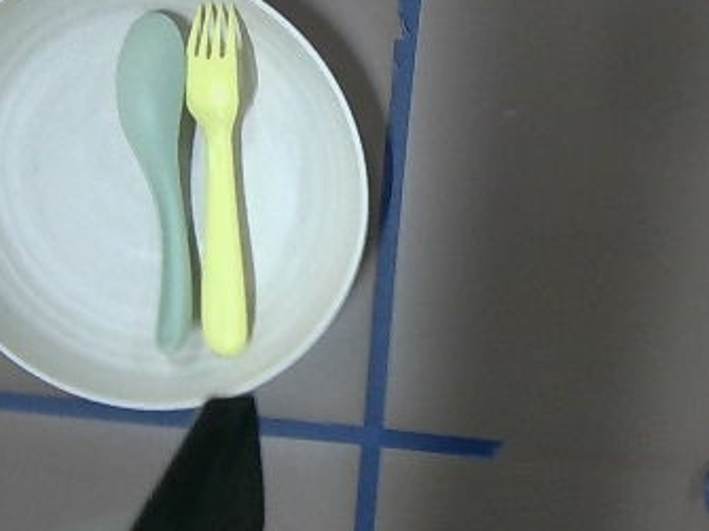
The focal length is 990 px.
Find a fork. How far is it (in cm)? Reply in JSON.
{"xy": [214, 39], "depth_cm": 42.7}
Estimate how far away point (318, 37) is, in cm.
44.7
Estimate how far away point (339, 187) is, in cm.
45.0
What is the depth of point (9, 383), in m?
0.483
